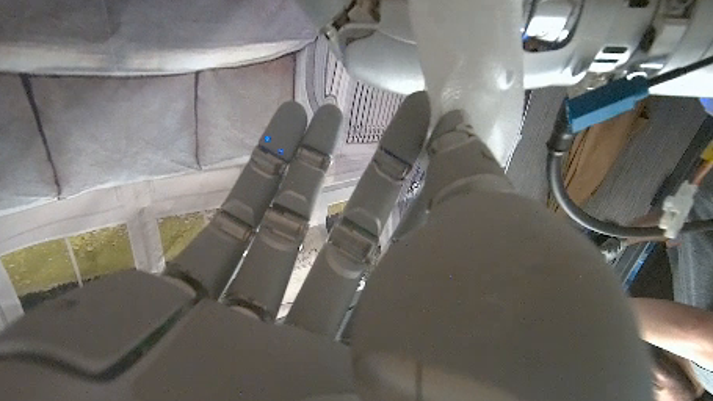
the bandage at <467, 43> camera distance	12 centimetres
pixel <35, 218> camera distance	42 centimetres
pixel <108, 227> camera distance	49 centimetres
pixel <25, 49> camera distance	36 centimetres
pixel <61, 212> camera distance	44 centimetres
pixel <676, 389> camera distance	103 centimetres
